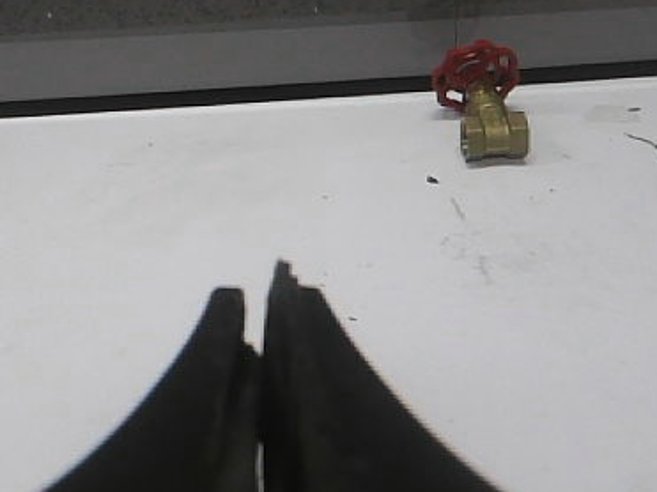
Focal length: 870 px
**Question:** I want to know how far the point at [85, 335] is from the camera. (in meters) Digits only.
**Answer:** 0.380

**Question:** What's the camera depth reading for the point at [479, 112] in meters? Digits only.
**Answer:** 0.494

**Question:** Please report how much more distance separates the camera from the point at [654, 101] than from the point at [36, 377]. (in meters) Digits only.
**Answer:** 0.185

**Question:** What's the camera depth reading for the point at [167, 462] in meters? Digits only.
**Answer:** 0.076

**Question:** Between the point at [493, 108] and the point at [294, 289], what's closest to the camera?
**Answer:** point at [294, 289]

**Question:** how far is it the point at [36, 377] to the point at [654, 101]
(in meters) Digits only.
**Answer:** 0.396

